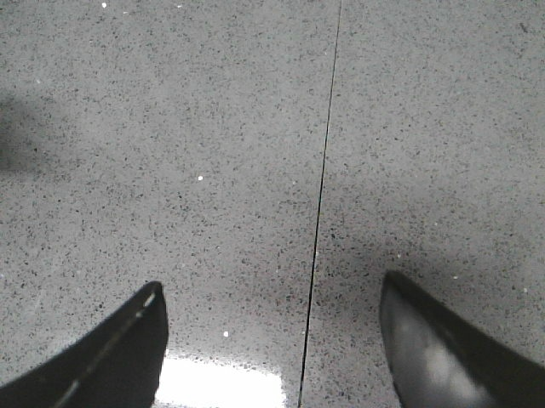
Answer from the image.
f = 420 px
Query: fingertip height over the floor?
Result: 0.223 m
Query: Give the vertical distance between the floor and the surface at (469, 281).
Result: 0.000 m
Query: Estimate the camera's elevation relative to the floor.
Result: 0.344 m
